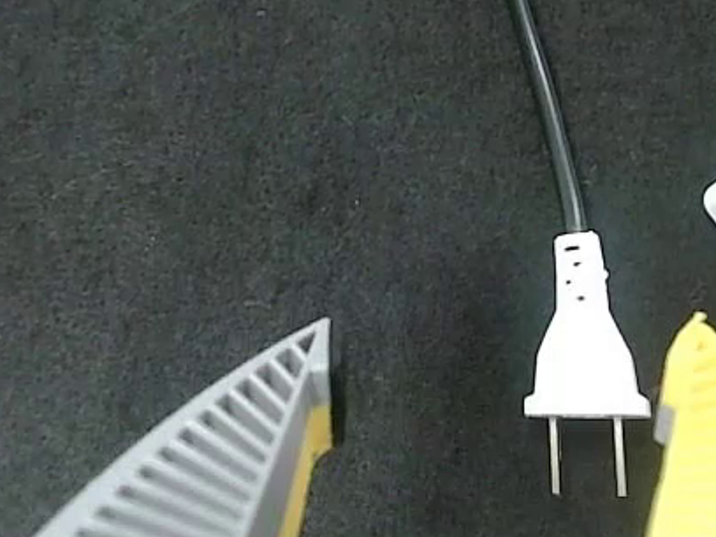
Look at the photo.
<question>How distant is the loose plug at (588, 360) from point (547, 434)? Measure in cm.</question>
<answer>2 cm.</answer>
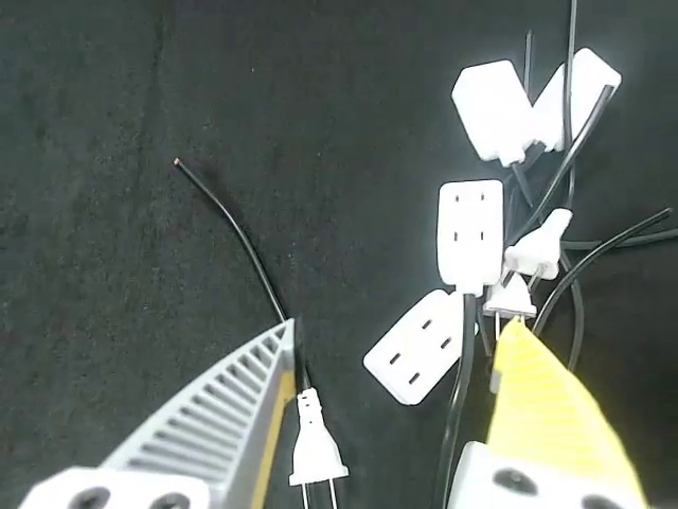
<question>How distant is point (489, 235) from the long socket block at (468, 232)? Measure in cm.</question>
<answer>1 cm.</answer>
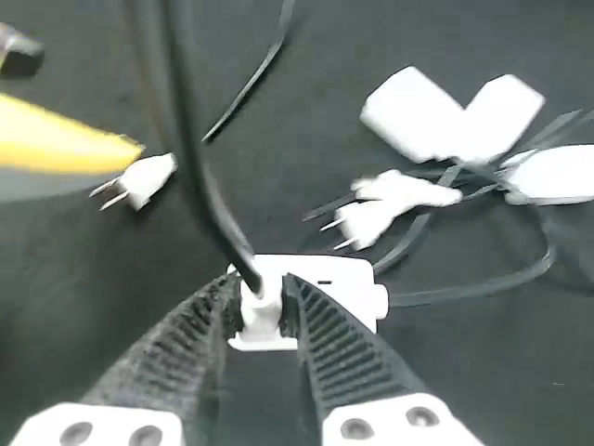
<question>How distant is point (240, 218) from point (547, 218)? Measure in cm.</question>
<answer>18 cm.</answer>
